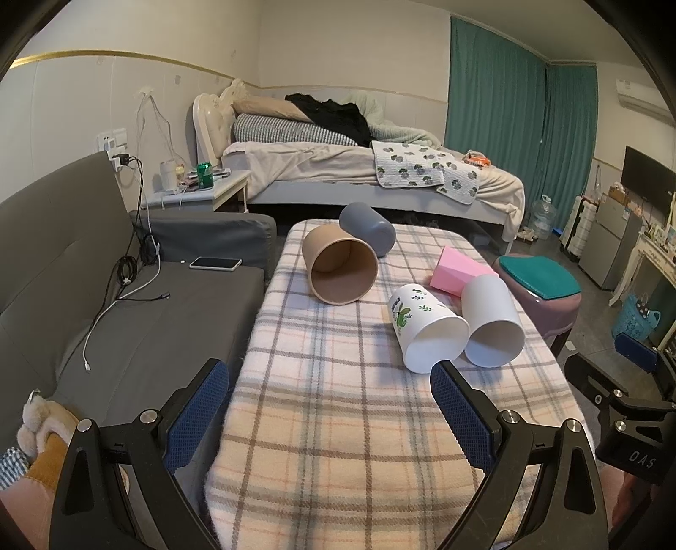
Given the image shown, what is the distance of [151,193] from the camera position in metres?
0.950

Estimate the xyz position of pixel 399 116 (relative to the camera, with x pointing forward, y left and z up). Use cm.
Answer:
(229.8, -77.2, 187.1)

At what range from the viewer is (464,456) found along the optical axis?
168 mm

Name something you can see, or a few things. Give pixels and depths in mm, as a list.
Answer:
- grey sofa [127, 322]: 535 mm
- phone [216, 263]: 762 mm
- plaid-covered table [330, 423]: 201 mm

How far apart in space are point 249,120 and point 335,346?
169.2 centimetres

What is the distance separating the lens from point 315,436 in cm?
19.0

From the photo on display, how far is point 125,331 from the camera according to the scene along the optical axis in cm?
50.7

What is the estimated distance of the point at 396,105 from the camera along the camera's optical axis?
2.219m

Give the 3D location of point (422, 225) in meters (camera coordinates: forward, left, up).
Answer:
(1.706, -0.659, 0.450)

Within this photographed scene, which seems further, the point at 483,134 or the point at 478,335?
the point at 483,134

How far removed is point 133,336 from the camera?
1.639ft

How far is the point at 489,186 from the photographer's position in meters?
1.309

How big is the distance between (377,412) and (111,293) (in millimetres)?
797

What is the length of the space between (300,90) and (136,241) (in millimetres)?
2435

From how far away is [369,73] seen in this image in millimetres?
2022

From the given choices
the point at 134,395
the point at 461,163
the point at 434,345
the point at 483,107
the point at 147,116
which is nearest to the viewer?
the point at 434,345

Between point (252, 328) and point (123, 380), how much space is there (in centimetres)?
35.3

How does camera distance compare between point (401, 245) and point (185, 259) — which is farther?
point (185, 259)
